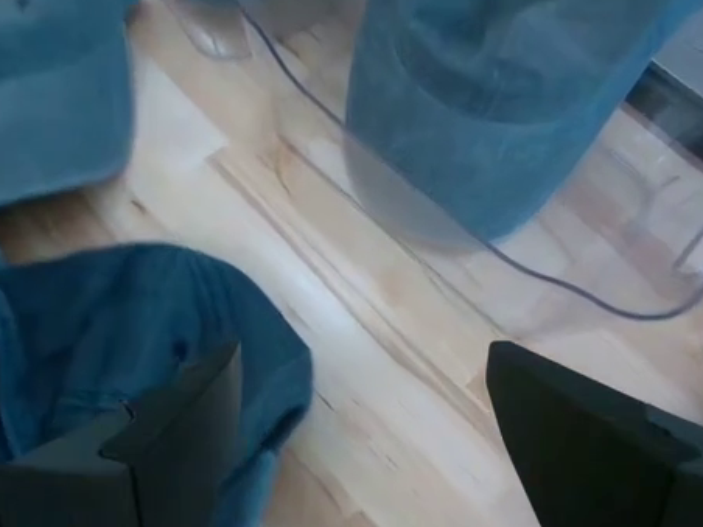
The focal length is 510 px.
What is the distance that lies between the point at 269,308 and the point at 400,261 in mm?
89

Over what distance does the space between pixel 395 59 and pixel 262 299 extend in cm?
15.2

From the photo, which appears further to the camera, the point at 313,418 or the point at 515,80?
the point at 313,418

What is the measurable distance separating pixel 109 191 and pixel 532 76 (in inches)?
10.19

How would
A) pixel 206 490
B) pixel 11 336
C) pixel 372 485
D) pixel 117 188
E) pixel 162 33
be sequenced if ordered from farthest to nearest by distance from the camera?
pixel 162 33 → pixel 117 188 → pixel 372 485 → pixel 11 336 → pixel 206 490

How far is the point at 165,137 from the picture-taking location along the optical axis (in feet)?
1.108

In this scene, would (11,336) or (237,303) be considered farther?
(237,303)

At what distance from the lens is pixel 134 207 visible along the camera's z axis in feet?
1.047

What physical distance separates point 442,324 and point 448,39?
0.159 meters

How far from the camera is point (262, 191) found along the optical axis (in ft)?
1.085

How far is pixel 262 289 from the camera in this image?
309 millimetres

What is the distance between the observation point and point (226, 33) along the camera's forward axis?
37.0cm

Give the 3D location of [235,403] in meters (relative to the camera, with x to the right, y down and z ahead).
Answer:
(-0.023, 0.028, 0.098)

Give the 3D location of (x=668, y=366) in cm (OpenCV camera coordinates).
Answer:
(19.2, 6.3, 31.7)

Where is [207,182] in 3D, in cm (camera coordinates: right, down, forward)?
(-9.5, -5.3, 32.9)

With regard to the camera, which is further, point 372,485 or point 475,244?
point 475,244

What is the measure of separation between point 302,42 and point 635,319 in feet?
0.965

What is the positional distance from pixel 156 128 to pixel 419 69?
7.21 inches

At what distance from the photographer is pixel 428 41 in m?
0.258

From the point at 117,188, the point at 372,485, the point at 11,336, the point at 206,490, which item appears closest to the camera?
the point at 206,490

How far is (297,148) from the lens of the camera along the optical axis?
343mm

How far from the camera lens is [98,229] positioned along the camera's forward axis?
312 mm

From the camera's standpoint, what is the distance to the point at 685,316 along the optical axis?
0.328 meters
